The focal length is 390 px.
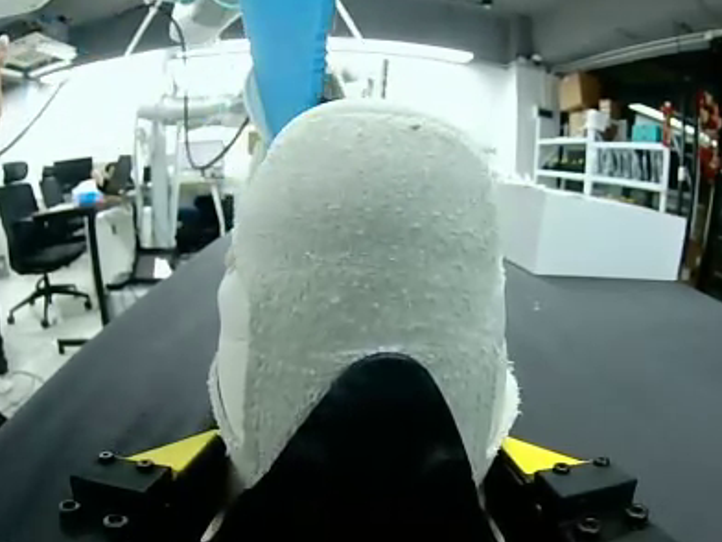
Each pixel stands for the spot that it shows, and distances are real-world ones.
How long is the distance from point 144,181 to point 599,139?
13.397ft

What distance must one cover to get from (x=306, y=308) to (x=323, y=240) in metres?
0.013

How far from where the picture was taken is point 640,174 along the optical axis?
2783 millimetres

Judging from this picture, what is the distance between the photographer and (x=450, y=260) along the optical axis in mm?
73

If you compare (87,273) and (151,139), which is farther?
(87,273)

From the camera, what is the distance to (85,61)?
3.742m

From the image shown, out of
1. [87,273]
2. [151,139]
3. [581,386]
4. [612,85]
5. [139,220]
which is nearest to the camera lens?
[581,386]

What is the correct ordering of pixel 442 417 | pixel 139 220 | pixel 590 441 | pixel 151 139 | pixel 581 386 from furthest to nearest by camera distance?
pixel 139 220 → pixel 151 139 → pixel 581 386 → pixel 590 441 → pixel 442 417

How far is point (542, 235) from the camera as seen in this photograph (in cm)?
41.8

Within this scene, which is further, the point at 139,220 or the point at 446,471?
the point at 139,220

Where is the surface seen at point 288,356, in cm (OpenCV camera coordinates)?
(-1.4, 1.6, 7.3)

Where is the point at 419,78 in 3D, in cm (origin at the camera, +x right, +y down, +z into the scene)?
(73.2, -245.5, 450.2)

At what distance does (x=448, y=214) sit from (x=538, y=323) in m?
0.250

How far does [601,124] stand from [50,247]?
5097 millimetres

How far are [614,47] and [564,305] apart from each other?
472.1cm

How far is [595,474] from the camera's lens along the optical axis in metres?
0.069

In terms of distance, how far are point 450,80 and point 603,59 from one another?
6.573ft

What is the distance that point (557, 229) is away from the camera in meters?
0.416

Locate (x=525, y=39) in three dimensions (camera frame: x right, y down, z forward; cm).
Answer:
(222.2, -319.1, 430.0)

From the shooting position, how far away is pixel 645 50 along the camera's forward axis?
9.189ft

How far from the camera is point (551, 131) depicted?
15.067ft

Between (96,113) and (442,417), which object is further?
(96,113)

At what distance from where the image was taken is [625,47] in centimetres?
305.6
